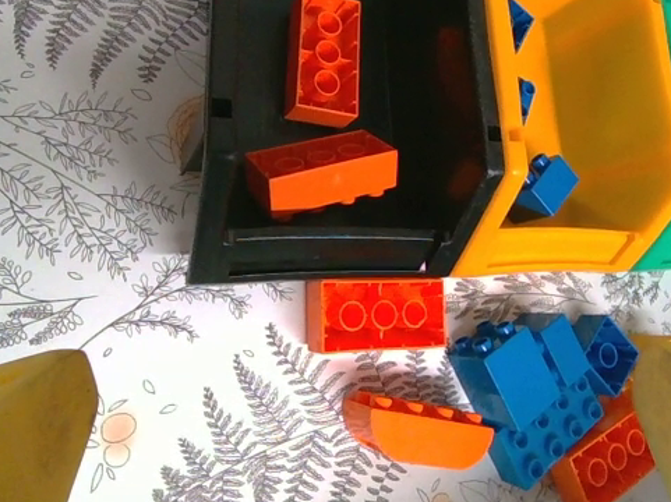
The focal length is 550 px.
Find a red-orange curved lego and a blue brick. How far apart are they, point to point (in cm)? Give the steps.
Red-orange curved lego: pixel (415, 432), depth: about 23.1 cm
Blue brick: pixel (505, 377), depth: about 25.6 cm
Gap in the image plane: about 4.8 cm
Depth gap = 25.6 - 23.1 = 2.5 cm
Straight-line distance = sqrt(gap in the image plane^2 + depth gap^2) = sqrt(4.8^2 + 2.5^2) = 5.4 cm
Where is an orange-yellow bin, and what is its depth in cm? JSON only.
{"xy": [607, 112], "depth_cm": 31.4}
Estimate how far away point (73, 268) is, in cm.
22.1
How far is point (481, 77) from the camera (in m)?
0.230
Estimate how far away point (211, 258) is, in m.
0.204
